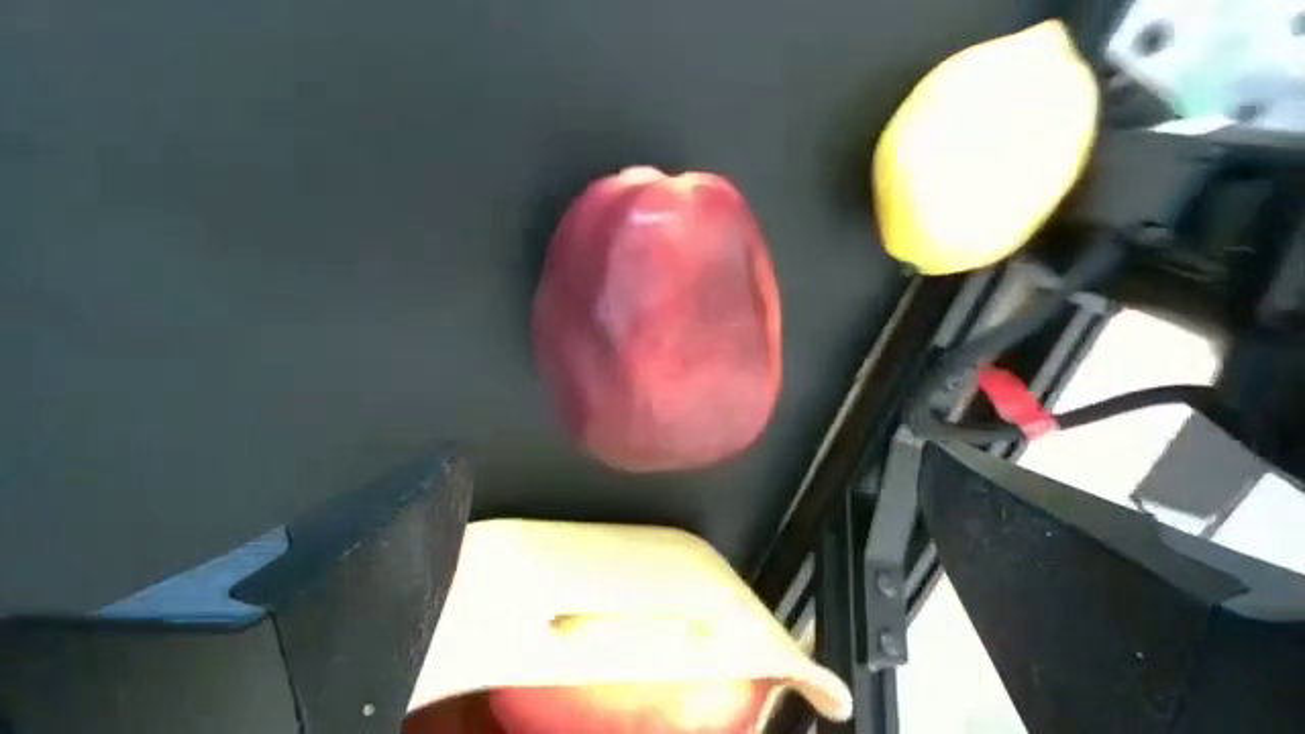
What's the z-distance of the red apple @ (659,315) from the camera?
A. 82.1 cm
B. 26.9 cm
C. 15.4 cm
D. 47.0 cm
C
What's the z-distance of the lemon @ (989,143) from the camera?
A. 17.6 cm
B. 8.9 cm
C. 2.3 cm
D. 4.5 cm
A
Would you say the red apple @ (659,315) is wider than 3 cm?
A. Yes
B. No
A
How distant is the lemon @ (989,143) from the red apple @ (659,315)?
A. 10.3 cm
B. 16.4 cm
A
